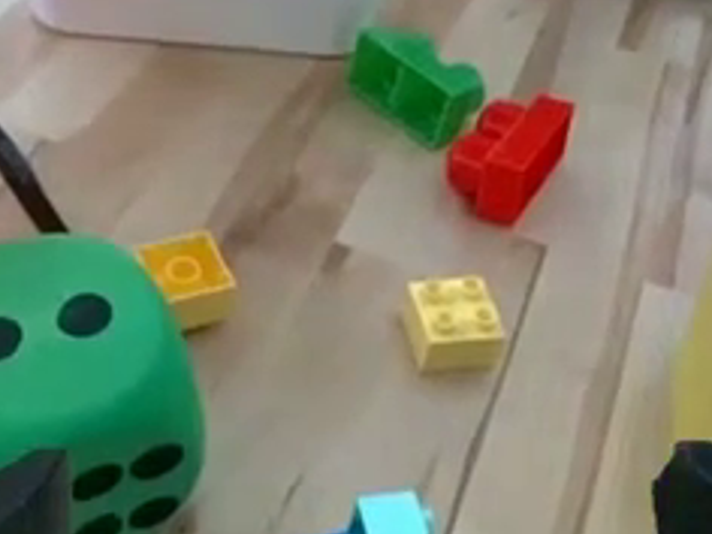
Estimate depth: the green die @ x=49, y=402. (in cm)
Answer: roughly 25.5 cm
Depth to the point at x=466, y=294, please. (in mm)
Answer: roughly 393 mm
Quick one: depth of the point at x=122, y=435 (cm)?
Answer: roughly 26.4 cm
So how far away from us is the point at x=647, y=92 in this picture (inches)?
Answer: roughly 21.8 in
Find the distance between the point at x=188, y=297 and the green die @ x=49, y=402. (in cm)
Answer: roughly 11.7 cm
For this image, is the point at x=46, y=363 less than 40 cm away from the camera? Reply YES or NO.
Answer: YES
